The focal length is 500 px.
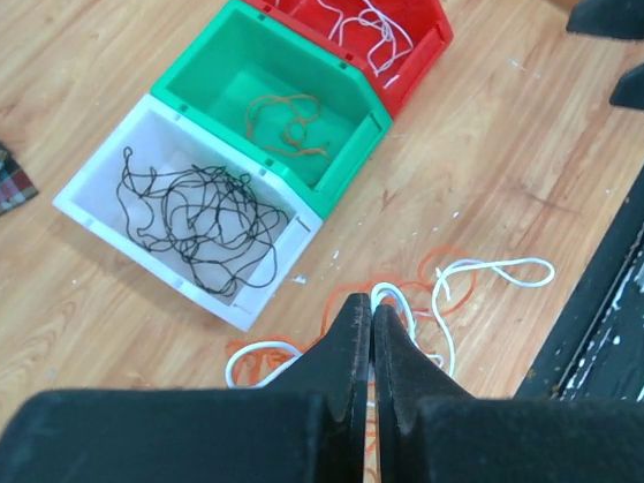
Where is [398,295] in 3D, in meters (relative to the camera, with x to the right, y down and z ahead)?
(0.073, 0.051, 0.468)

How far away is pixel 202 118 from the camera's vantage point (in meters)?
0.434

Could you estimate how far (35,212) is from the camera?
0.502 m

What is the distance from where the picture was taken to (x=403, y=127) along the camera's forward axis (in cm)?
51.4

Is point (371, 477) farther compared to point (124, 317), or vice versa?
point (124, 317)

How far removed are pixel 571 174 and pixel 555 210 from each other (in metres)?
0.045

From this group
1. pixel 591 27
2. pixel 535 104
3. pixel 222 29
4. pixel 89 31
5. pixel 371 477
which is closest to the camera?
pixel 371 477

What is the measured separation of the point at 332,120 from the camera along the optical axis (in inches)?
20.20

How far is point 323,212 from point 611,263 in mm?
294

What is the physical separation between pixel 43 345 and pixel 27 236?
104 millimetres

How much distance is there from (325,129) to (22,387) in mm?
363

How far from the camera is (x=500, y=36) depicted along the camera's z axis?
0.539m

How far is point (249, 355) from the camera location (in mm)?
460

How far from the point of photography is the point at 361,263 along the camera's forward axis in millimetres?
478

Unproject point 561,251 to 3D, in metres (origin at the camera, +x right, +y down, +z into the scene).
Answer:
(0.240, 0.010, 0.474)

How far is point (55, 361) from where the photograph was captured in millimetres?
465

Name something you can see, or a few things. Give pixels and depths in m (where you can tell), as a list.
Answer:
- orange cable [286, 122]
- red bin [419, 24]: 0.506 m
- green bin [224, 72]: 0.506 m
- white bin [97, 186]: 0.436 m

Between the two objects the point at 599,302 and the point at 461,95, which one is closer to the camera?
the point at 599,302
